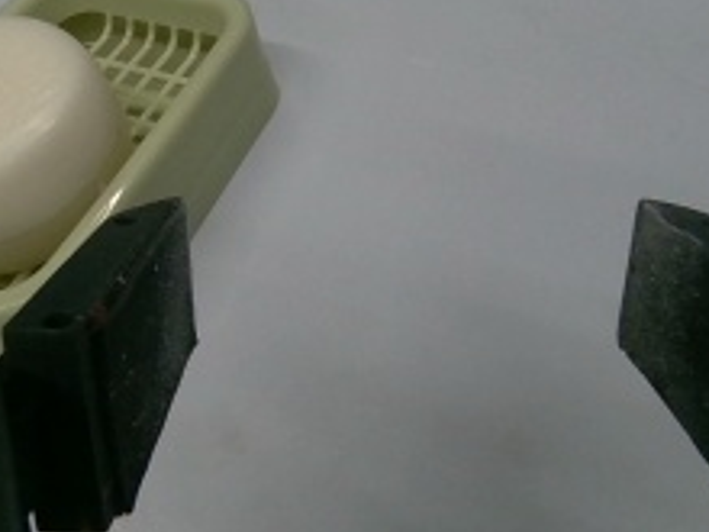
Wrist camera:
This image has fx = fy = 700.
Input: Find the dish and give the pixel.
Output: column 191, row 108
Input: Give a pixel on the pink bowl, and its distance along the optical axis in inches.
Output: Not visible.
